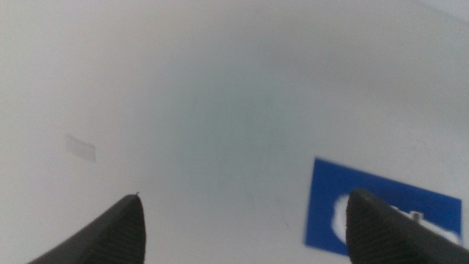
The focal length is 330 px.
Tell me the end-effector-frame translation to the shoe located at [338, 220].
right 11.3cm; down 15.2cm; forward 21.1cm
